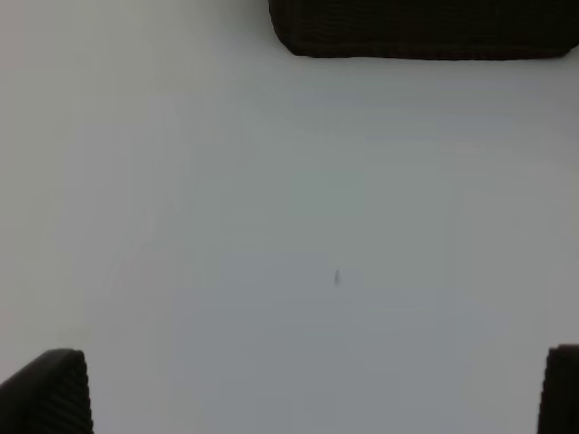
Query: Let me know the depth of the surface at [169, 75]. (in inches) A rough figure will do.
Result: approximately 20 inches
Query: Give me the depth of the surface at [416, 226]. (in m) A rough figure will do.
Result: approximately 0.44 metres
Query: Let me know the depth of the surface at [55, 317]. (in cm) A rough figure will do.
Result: approximately 38 centimetres
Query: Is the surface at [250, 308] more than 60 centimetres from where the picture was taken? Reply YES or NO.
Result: NO
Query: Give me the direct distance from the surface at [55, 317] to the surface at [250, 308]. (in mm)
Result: approximately 105 millimetres
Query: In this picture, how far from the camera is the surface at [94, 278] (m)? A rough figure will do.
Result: approximately 0.39 metres
